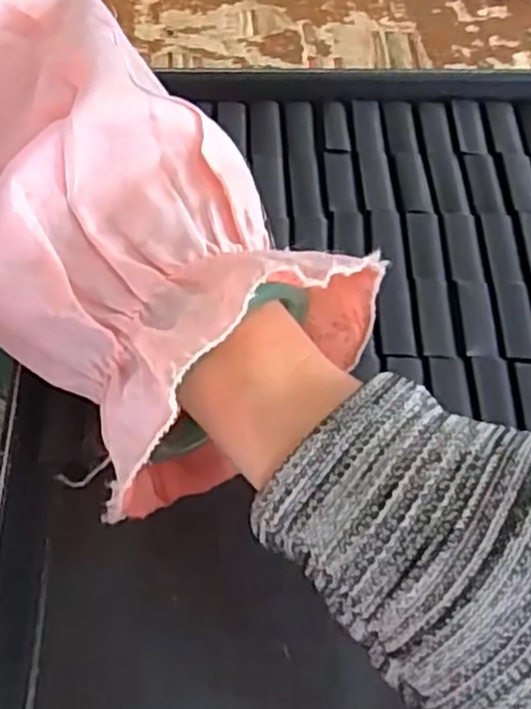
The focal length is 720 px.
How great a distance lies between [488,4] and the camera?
0.383m

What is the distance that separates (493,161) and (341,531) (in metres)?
0.211

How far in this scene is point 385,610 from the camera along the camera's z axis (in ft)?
0.522

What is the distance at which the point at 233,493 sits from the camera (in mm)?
258

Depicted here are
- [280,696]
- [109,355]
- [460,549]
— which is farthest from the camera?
[280,696]

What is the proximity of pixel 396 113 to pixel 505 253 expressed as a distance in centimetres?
8.3

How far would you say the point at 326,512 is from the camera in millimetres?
165

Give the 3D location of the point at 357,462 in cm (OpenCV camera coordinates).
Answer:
(1.9, 2.1, 16.5)

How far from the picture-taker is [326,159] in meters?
0.307

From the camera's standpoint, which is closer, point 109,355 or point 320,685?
point 109,355

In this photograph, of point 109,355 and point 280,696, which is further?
point 280,696

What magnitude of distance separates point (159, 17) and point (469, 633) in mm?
323

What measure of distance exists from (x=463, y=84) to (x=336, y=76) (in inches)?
2.33

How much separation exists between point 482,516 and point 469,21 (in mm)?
311

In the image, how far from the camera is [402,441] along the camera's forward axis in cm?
16.7

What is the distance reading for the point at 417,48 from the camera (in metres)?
0.367

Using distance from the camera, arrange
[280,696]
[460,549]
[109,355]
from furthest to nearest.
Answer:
[280,696]
[109,355]
[460,549]

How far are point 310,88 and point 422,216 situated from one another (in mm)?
80

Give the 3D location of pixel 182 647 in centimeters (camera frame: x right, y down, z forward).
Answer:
(-2.8, 8.8, 24.8)

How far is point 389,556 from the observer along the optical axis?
6.22 inches

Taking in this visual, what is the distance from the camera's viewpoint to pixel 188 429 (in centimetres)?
22.7

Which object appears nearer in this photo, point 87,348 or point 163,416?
point 163,416

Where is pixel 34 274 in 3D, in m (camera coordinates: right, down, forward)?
(-0.065, -0.023, 0.197)
